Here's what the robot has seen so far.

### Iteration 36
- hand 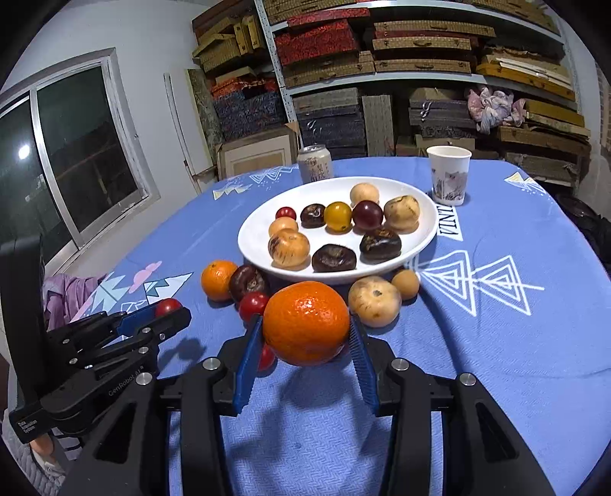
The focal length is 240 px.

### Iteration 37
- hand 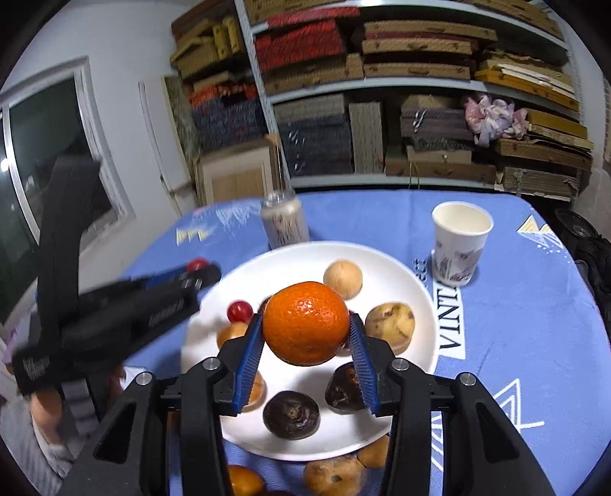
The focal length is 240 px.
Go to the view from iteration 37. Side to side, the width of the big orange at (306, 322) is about 4.3 cm.
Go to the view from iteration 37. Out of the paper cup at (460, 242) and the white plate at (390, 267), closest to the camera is the paper cup.
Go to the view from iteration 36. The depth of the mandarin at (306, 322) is 10.4 cm.
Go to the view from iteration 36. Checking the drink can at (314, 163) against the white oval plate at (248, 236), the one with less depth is the white oval plate.
